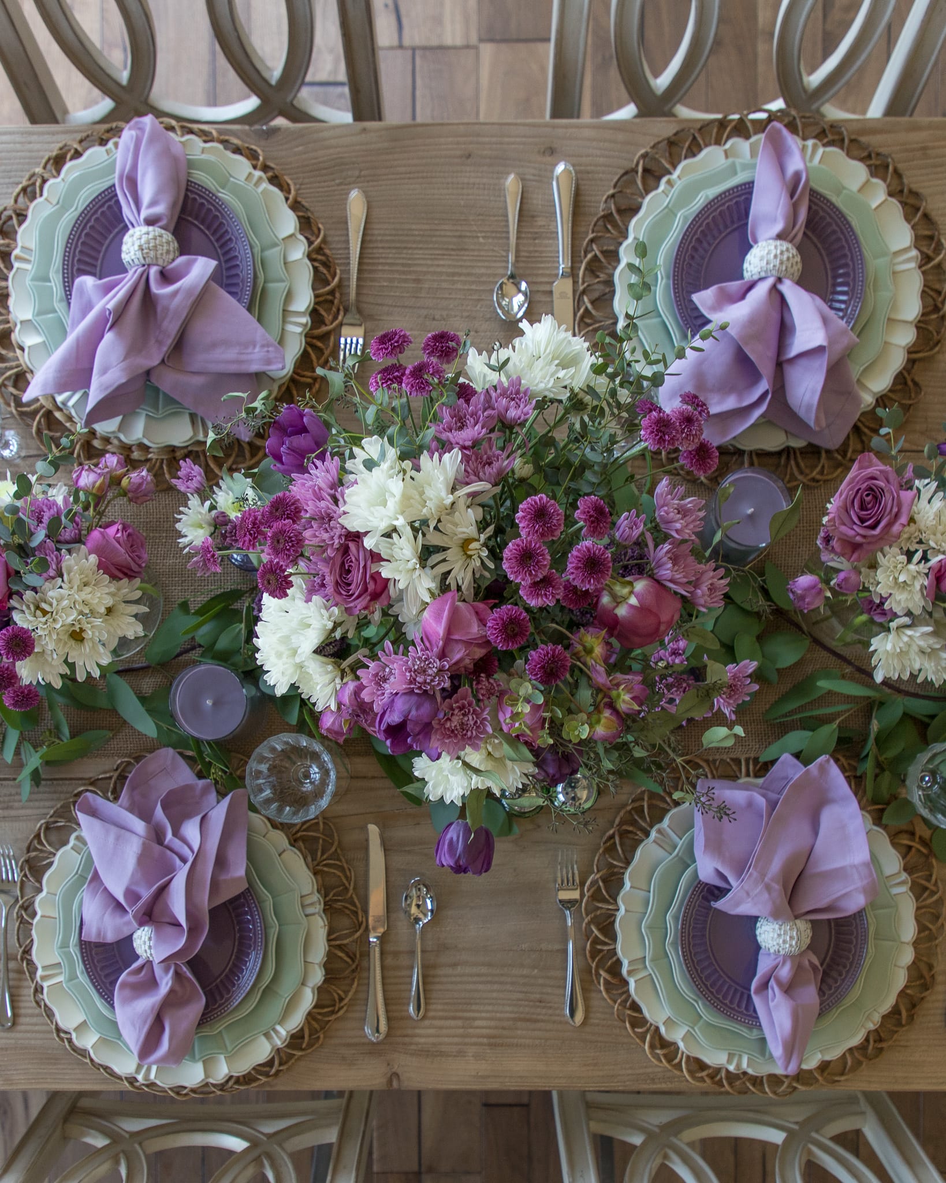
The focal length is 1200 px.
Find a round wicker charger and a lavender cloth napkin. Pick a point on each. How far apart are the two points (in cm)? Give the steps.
Round wicker charger: at (334, 905), depth ≈ 127.0 cm
Lavender cloth napkin: at (774, 329), depth ≈ 123.5 cm
Difference across the image ≈ 75.7 cm
Depth difference = 127.0 - 123.5 = 3.5 cm
Total distance = √(difference across the image² + depth difference²) = √(75.7² + 3.5²) = 75.8 cm
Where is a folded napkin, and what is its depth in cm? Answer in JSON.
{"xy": [161, 892], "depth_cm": 121.1}
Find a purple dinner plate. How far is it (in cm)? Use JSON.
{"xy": [732, 245], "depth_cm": 129.6}
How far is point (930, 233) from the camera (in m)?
1.321
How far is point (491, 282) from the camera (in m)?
1.337
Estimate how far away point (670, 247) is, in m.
1.289
